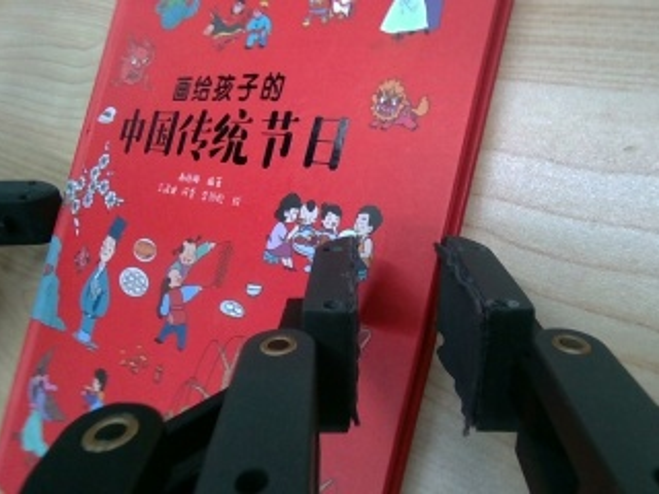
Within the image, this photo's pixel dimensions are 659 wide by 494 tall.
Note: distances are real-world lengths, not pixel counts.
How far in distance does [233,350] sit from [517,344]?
0.081 meters

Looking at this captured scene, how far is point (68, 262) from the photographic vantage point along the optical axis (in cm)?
19.2

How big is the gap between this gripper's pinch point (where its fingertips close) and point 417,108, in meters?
0.045

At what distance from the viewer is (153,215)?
0.550 ft

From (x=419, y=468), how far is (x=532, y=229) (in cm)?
6.4

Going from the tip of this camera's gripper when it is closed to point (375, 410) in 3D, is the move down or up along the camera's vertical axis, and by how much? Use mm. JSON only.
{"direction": "down", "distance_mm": 29}

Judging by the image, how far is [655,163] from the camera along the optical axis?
0.091 metres

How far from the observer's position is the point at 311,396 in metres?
0.059

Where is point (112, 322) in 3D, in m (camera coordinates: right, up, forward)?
(-0.079, -0.028, 0.170)

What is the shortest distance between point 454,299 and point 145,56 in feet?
0.551

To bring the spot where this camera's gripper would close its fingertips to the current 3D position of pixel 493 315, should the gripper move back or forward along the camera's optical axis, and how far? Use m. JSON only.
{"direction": "back", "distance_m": 0.045}

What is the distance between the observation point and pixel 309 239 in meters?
0.114

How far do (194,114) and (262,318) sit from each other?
3.37 inches

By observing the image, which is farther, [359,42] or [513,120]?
[359,42]

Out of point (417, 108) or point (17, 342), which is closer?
point (417, 108)

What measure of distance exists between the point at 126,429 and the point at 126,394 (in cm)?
11.0

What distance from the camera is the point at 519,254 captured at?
10.5cm

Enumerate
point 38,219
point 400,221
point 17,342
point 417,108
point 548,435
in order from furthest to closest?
point 17,342, point 38,219, point 417,108, point 400,221, point 548,435

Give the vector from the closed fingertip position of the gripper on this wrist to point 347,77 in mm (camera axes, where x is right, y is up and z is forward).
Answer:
(-12, 57, 21)

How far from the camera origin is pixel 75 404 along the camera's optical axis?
175 mm

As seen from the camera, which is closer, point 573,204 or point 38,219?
point 573,204

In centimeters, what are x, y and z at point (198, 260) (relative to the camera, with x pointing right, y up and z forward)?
(-4.2, -0.4, 15.0)

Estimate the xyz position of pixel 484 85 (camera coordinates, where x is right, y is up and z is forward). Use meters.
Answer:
(0.040, 0.042, 0.113)

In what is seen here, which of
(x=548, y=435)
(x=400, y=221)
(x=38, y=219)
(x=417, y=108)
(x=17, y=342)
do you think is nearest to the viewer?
(x=548, y=435)

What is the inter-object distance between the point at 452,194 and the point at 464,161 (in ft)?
0.049

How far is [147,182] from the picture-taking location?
17.3 cm

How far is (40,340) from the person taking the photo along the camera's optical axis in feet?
0.637
